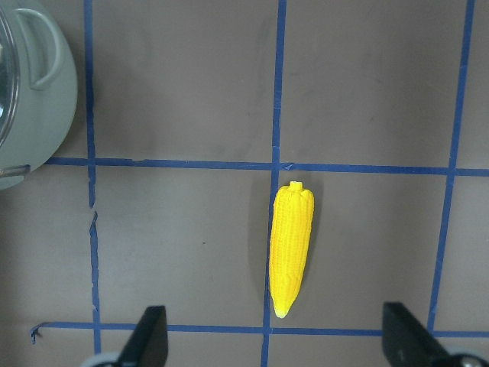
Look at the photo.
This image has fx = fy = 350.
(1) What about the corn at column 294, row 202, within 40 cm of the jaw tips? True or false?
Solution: true
